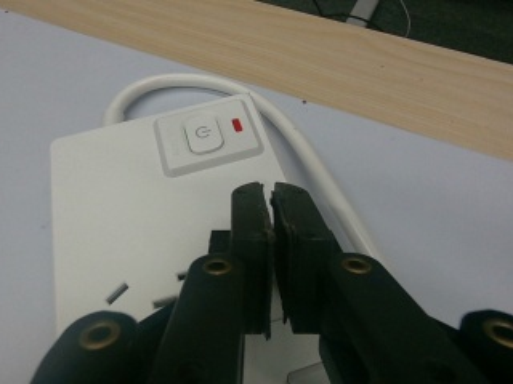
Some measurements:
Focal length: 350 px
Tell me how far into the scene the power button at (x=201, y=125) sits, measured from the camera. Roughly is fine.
The depth is 5 inches.
